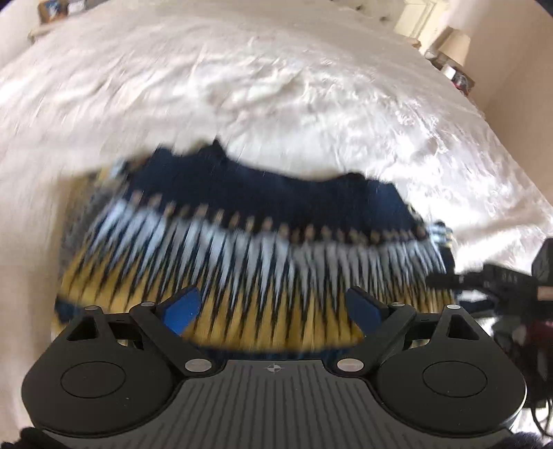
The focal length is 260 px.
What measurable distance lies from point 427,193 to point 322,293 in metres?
0.269

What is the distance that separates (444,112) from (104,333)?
0.921m

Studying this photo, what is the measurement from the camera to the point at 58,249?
16.6 centimetres

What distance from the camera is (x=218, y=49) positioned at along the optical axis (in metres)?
0.437

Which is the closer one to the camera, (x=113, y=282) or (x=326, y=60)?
(x=113, y=282)

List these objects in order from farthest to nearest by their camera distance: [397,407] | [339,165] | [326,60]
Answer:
1. [326,60]
2. [339,165]
3. [397,407]

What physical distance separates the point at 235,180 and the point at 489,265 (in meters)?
0.266

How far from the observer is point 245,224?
216 millimetres

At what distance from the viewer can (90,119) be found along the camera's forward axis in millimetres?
251

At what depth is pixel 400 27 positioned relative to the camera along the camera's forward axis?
1.062 m

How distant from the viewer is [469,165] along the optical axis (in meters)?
0.471

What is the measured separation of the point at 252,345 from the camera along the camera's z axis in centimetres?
17.0

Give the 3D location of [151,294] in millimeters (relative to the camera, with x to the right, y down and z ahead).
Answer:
(-89, 47, 169)

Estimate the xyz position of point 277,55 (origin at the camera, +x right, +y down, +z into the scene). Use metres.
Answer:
(0.010, -0.396, 0.486)

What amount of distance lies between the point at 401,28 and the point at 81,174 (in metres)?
1.772

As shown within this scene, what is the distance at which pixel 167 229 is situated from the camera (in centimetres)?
19.4

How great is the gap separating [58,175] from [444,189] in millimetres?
558

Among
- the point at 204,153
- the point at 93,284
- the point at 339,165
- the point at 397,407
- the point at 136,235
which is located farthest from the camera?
the point at 339,165

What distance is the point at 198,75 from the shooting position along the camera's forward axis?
0.362 metres

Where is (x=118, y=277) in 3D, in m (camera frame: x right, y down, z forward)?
(-0.115, 0.035, 0.164)

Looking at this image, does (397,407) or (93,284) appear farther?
(93,284)

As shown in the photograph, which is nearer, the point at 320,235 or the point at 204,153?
the point at 320,235

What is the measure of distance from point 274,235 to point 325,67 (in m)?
0.510
